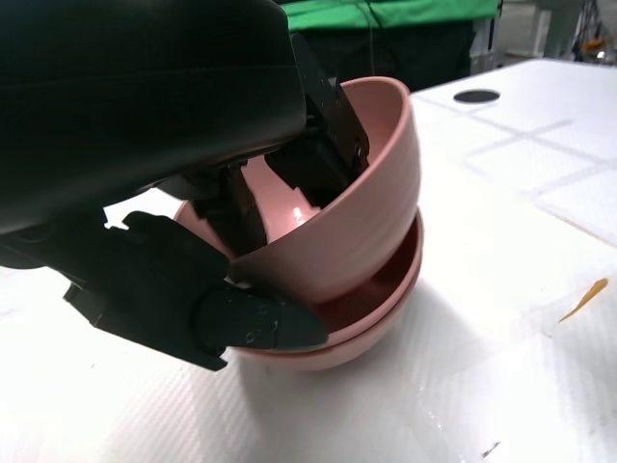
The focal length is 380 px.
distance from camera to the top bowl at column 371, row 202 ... 120 mm.
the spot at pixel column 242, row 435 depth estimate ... 179 mm.
